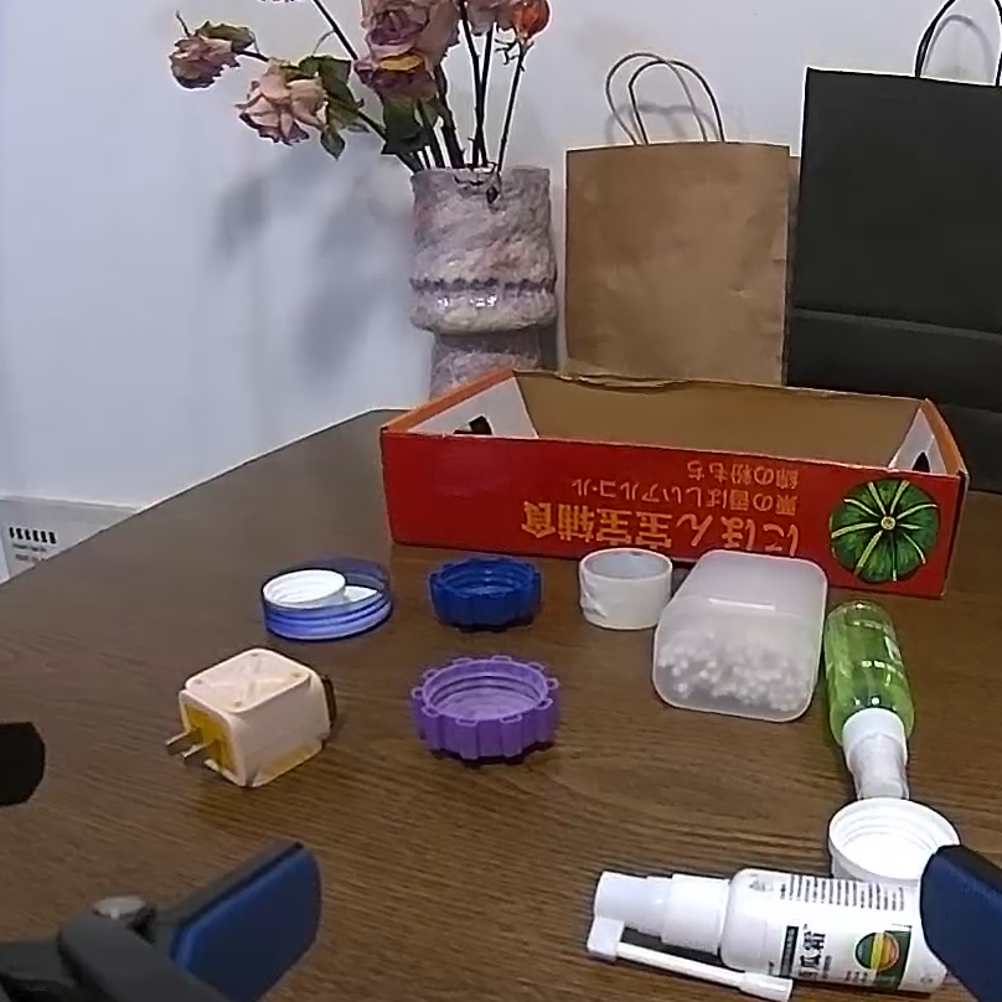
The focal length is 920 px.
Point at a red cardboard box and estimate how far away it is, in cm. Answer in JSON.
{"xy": [521, 463], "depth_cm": 51.5}
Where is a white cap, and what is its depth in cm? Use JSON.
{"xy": [879, 837], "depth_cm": 28.0}
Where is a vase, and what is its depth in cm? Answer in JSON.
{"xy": [486, 278], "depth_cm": 76.2}
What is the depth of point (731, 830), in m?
0.311
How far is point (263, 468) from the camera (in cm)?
74.0
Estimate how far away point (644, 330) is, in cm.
79.7
